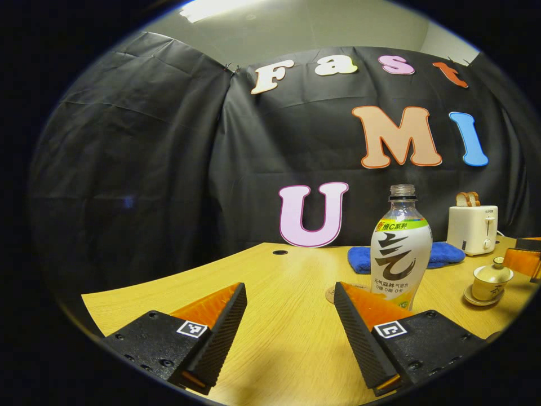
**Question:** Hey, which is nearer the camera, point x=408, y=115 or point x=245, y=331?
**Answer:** point x=245, y=331

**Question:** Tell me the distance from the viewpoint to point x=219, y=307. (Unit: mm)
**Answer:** ~98mm

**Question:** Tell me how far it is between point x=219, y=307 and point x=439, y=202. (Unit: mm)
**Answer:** ~822mm

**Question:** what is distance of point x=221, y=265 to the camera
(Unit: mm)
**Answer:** ~512mm

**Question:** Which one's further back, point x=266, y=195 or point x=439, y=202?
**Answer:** point x=266, y=195

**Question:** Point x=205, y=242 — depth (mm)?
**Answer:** ~812mm

